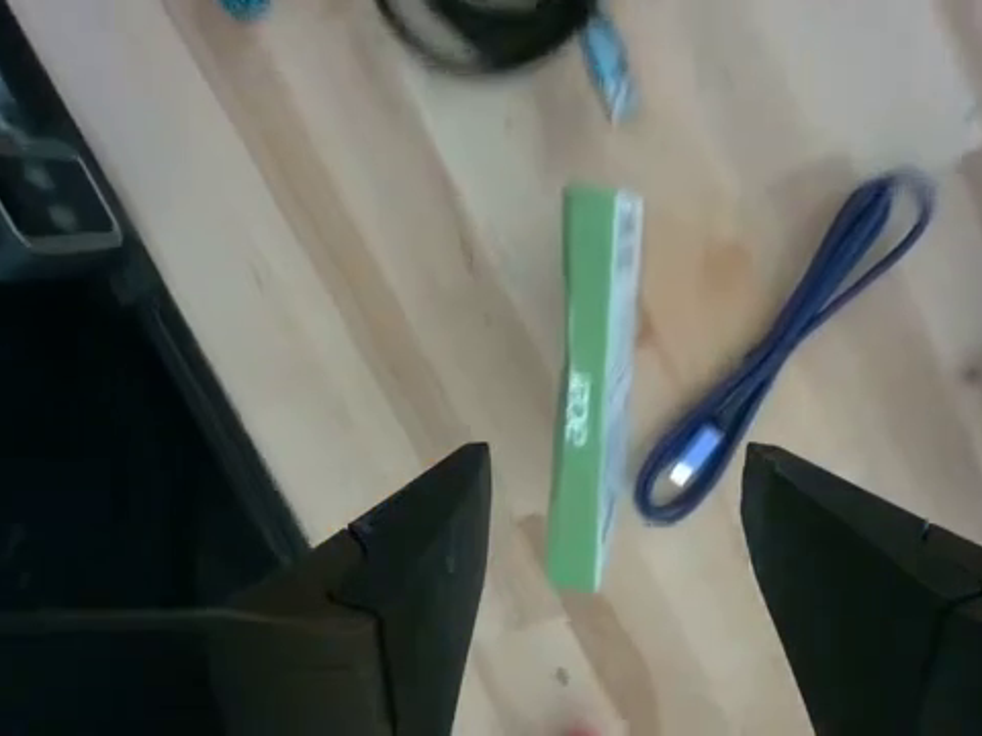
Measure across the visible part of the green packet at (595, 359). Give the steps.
Physical size ≈ 11.3 cm
Edges: (585, 590), (603, 189)
Size in pixels = √((603 − 585)² + (590 − 189)²) = 401 px
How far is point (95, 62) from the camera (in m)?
0.277
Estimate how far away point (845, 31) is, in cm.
22.6
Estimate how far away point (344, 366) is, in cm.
28.4
